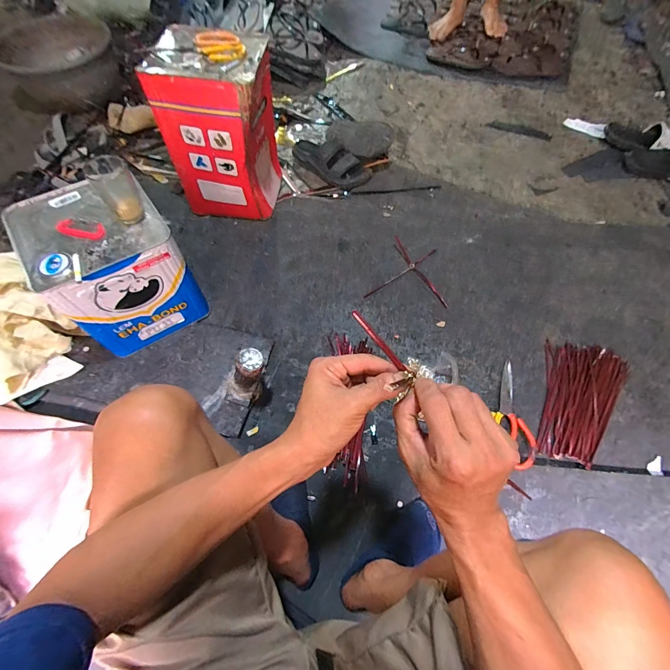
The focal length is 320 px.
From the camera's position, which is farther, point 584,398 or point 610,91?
point 610,91

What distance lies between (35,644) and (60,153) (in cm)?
131.0

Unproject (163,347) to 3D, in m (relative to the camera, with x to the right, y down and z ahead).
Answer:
(-0.408, 0.029, 0.767)

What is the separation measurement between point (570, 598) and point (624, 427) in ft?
1.818

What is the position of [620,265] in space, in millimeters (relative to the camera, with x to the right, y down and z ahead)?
(732, -179, 827)

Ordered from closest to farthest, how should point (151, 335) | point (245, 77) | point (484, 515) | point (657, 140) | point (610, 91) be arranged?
point (484, 515) → point (245, 77) → point (151, 335) → point (657, 140) → point (610, 91)

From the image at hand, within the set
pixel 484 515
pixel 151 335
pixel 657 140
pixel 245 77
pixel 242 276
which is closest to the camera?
pixel 484 515

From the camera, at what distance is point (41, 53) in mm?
1070

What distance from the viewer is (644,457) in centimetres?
64.4

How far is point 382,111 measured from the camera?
118.8 cm

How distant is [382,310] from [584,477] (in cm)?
54.4

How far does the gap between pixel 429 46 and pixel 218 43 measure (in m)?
1.059

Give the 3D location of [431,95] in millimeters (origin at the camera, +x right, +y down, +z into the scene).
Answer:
(373, -923, 1241)

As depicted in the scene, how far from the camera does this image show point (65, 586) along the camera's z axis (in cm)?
25.0

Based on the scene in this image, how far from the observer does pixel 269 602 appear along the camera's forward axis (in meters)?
0.412

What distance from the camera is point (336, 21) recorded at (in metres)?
1.318

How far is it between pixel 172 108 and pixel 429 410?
0.802 m

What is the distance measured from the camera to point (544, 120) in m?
1.147

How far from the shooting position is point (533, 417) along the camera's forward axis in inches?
28.02

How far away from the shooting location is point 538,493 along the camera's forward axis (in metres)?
0.638

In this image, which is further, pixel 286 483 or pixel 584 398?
pixel 584 398

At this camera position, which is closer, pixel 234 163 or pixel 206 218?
pixel 234 163

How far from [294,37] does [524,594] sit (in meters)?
1.636
